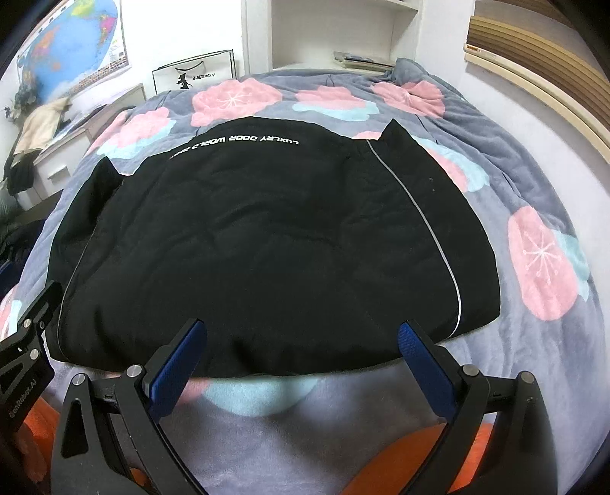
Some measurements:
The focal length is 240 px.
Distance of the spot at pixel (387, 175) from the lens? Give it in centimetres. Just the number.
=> 24.5
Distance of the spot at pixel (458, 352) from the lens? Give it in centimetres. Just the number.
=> 18.6
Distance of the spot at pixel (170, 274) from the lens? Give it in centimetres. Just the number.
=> 14.9
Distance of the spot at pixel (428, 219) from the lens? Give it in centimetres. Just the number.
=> 20.0
